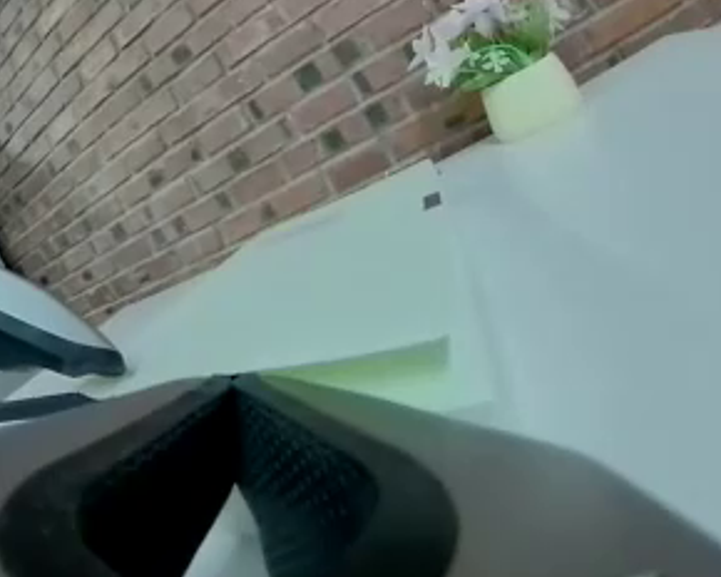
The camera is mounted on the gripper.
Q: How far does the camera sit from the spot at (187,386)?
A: Close to 9.9 cm.
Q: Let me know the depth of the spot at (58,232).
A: Somewhere near 75.1 cm.
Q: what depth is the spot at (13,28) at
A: It's about 49.4 cm away.
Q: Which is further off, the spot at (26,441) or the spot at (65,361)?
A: It would be the spot at (65,361).
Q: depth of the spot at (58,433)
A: 6.1 cm.
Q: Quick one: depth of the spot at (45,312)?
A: I'd say 11.1 cm.
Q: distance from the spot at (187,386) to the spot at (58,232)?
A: Around 98.0 cm.
